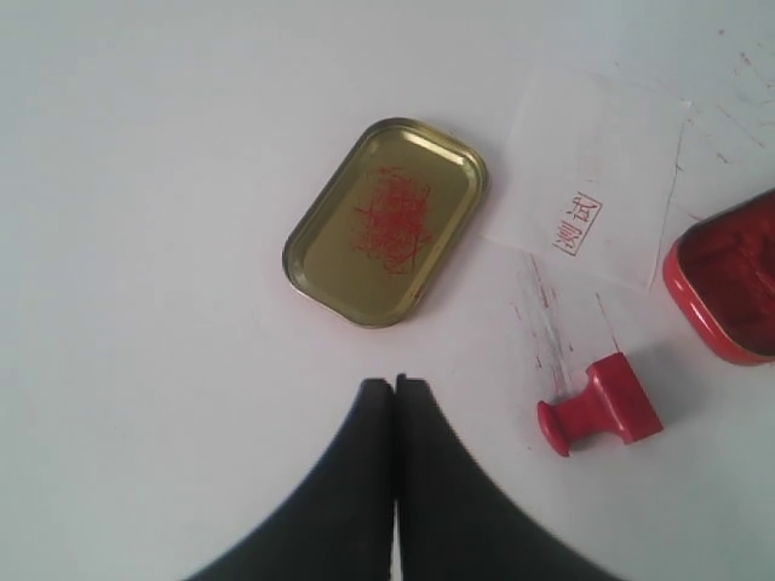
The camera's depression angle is 68 deg.
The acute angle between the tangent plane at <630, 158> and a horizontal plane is 0 deg.
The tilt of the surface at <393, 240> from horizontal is 0 deg.
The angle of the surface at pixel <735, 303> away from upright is 87 deg.
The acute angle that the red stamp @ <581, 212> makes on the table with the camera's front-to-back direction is 30 deg.
